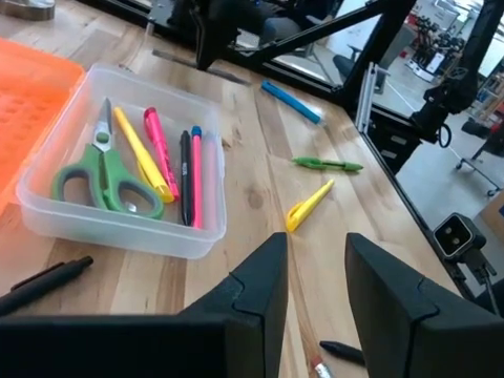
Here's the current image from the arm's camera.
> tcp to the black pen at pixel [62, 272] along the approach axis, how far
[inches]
3.1 inches along the approach axis.
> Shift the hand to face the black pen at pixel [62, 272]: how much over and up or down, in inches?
Approximately 5.9 inches left and 2.4 inches down.
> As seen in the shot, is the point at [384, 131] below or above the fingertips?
The point at [384, 131] appears above the fingertips in the shot.
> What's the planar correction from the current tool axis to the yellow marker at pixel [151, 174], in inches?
Move 5.1 inches left and 1.2 inches down.
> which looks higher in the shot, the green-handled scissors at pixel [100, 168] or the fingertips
The green-handled scissors at pixel [100, 168] is higher in the shot.
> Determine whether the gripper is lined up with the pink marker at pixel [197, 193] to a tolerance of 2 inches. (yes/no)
no
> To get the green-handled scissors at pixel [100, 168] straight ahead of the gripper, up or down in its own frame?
Shift down.
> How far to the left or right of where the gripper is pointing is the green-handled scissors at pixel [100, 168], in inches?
Roughly 6.5 inches left.
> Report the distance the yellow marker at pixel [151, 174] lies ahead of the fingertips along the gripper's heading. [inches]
7.3 inches.
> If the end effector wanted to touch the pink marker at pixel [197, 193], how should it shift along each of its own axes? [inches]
Move 3.8 inches left, 2.1 inches down and 7.7 inches forward.
